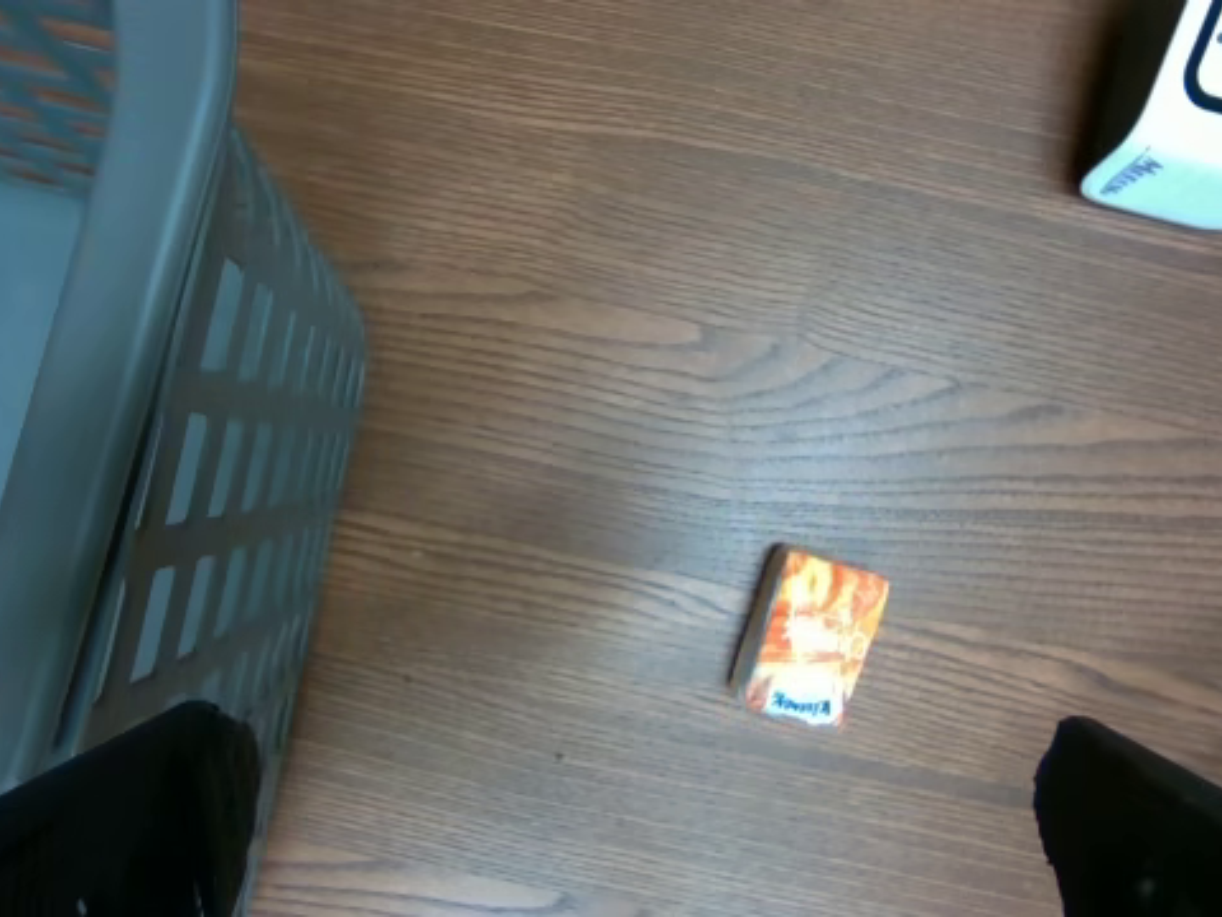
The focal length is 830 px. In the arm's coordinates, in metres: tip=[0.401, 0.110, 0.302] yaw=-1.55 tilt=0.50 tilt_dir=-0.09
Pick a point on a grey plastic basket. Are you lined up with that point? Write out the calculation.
Grey plastic basket: at (92, 327)
Spot straight below the gripper: (596, 558)
Offset right in the picture ≈ -0.075 m
Offset up in the picture ≈ 0.053 m
Picture right, in the arm's axes = (cos(yaw), sin(yaw)) = (cos(-1.55), sin(-1.55)) = (0.021, -1.000)
Picture up, in the arm's axes = (-sin(yaw), cos(yaw)) = (1.000, 0.021)
Move = offset right × picture right + offset up × picture up = -0.075 × (0.021, -1.000) + 0.053 × (1.000, 0.021) = (0.051, 0.076) m
Target = tip + move = (0.401, 0.110) + (0.051, 0.076) = (0.452, 0.186) m
Distance to move = √(0.051² + 0.076²) = 0.092 m
Lined up (within 0.02 m)? 0.092 ≥ 0.02, so no
